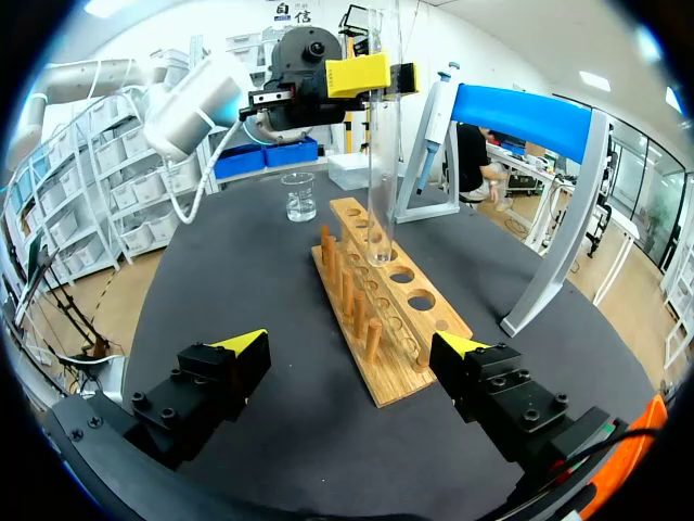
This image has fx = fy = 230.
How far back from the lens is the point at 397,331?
It's about 22.1 centimetres away.

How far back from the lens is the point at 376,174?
It's about 15.3 centimetres away.

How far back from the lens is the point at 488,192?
It's about 157.1 centimetres away.

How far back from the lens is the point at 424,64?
It's about 194.6 centimetres away.

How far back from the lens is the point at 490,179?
It's about 145.9 centimetres away.

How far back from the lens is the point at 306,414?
It's about 16.3 centimetres away.

